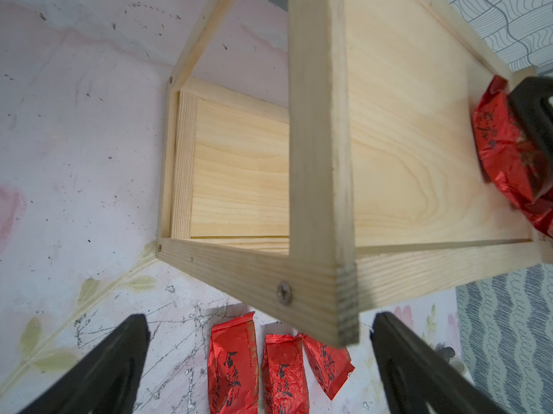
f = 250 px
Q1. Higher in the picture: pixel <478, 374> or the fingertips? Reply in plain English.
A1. In the picture, the fingertips appear higher than pixel <478, 374>.

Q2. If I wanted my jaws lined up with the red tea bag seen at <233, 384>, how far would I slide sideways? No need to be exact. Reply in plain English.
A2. For the red tea bag seen at <233, 384>: 27 millimeters to the left.

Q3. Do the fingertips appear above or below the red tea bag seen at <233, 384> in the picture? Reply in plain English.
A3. The fingertips appear above the red tea bag seen at <233, 384> in the picture.

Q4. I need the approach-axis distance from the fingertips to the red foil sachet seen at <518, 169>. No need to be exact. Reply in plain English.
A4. That'd be 96 millimeters.

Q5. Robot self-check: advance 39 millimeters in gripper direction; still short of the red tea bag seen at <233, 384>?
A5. yes

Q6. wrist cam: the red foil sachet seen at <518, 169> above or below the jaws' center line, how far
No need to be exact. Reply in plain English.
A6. Looks like 20 millimeters up.

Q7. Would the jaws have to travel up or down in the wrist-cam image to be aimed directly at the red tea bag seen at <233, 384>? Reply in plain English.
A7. Down in the wrist-cam view.

